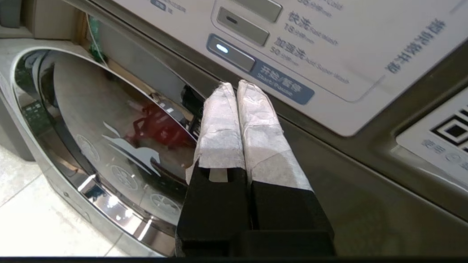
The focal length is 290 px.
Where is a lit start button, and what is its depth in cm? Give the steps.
Position in the image: (234, 52)
Opposite edges: (208, 41), (252, 67)
Apparent size = sqrt((252 - 208)**2 + (67 - 41)**2) = 51 px
Physical size ~ 3.1 cm
Depth = focal length * physical size / apparent size = 290 * 3.1 / 51 = 17.6 cm
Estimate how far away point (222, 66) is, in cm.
18.6
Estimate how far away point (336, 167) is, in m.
0.184
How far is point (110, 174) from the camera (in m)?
0.563
